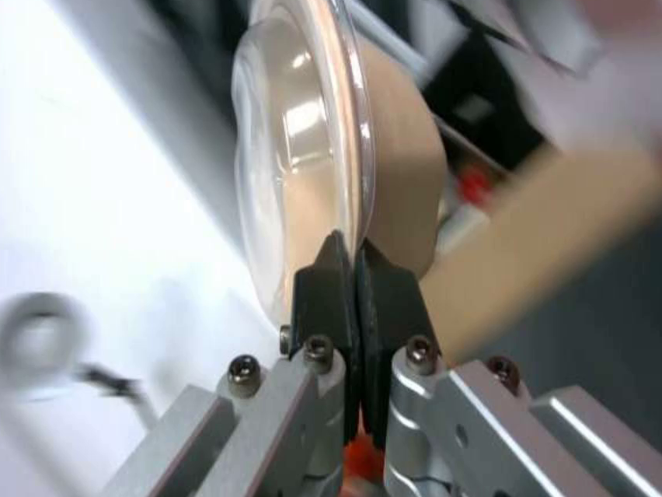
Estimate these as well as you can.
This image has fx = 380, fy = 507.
- What is the depth value of the surface at [354, 263]? A rough figure will do.
- roughly 0.13 m
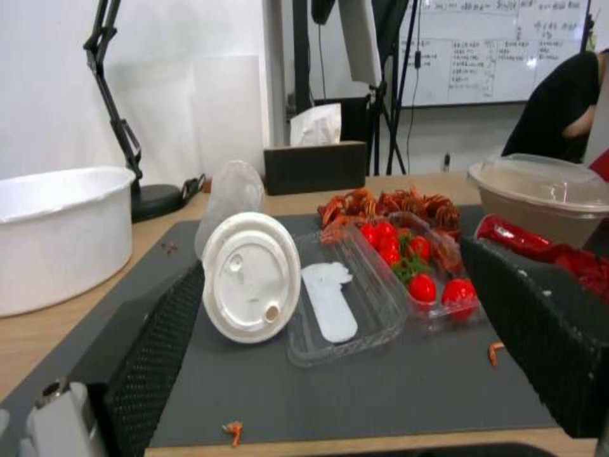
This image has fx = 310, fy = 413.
- What is the depth value of the surface at [436, 242]? A rough figure will do.
- roughly 0.38 m
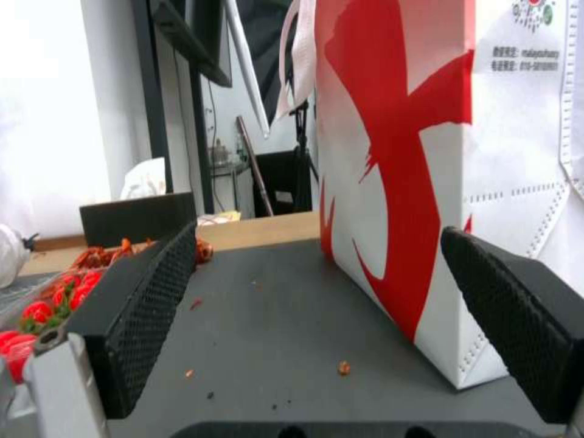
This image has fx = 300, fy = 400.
- What is the depth value of the surface at [484, 162]? A rough figure will do.
- roughly 0.18 m
